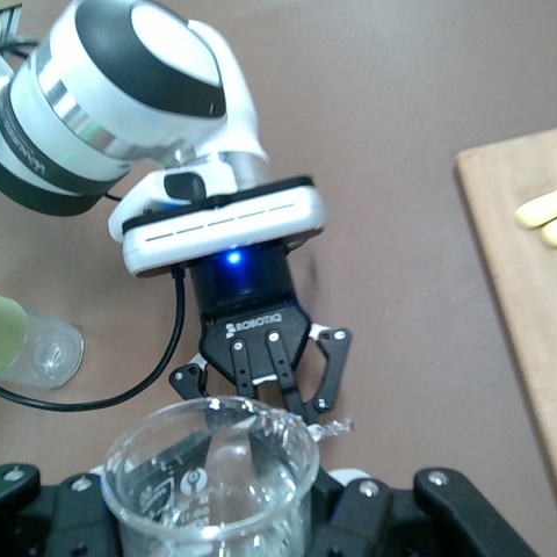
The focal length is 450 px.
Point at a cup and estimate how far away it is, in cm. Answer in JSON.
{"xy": [210, 476], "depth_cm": 13.0}
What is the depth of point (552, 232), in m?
0.363
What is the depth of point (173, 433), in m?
0.136
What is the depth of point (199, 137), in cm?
32.1
